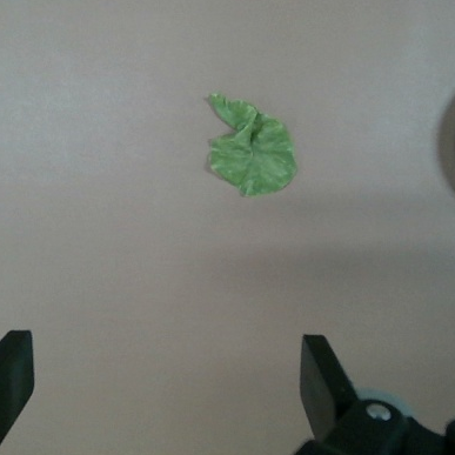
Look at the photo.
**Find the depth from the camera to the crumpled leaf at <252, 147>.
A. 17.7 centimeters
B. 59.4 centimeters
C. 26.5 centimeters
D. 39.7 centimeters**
B

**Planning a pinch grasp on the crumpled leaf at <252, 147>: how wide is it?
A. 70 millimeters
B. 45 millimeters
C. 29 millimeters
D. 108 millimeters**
D

